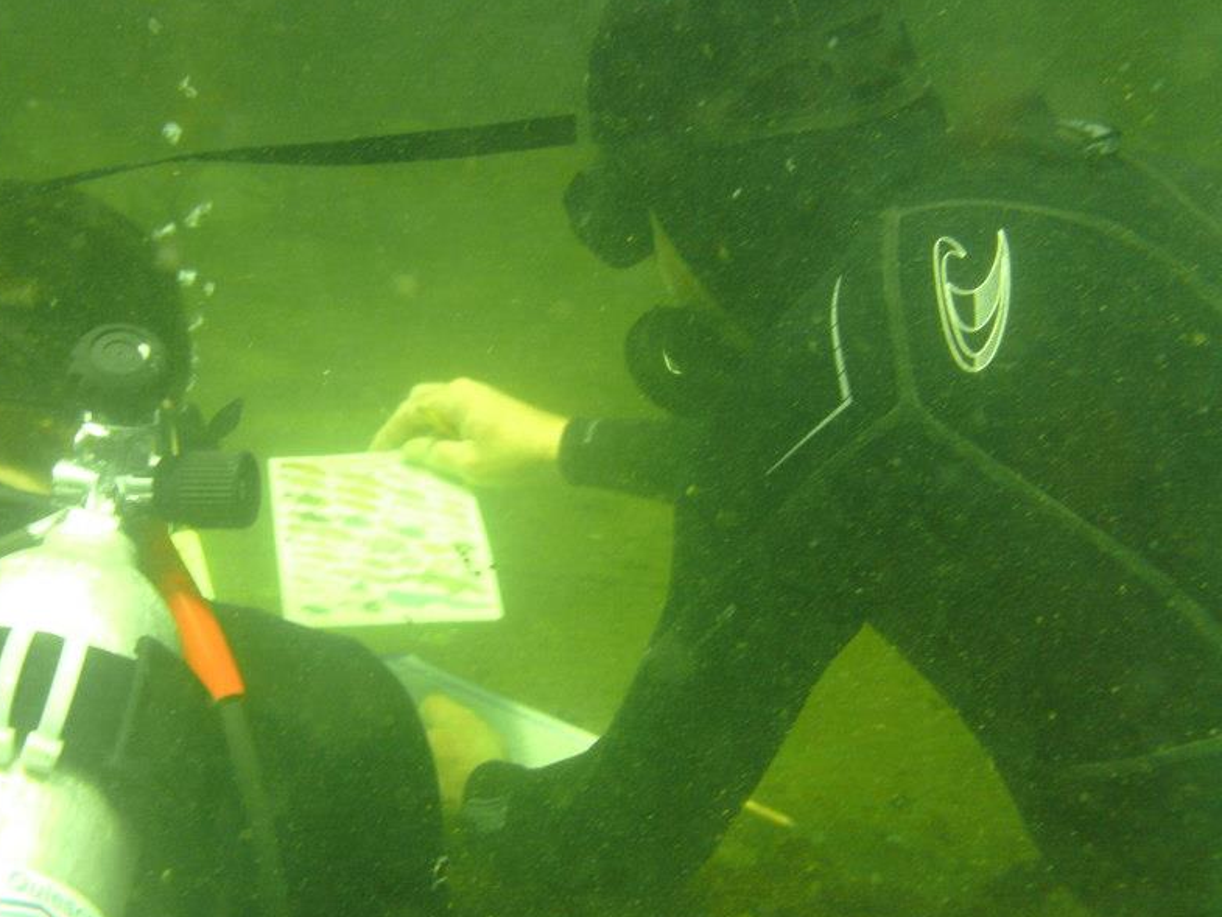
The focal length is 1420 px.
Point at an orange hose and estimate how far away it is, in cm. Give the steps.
Location: (192, 617)
Edge pixels: (147, 528), (232, 698)
Size in pixels = √((232 - 147)² + (698 - 528)²) = 190 px
Actual size ≈ 9.8 cm
Depth = focal length × actual size / size in pixels = 1420 × 9.8 / 190 = 73.2 cm
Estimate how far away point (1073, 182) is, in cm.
90.2
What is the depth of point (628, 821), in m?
1.08
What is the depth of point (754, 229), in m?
1.01
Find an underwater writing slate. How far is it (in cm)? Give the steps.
Location: (377, 544)
Edge pixels: (274, 509), (498, 587)
Size in pixels = √((498 - 274)² + (587 - 509)²) = 237 px
Actual size ≈ 23.6 cm
Depth = focal length × actual size / size in pixels = 1420 × 23.6 / 237 = 141.4 cm
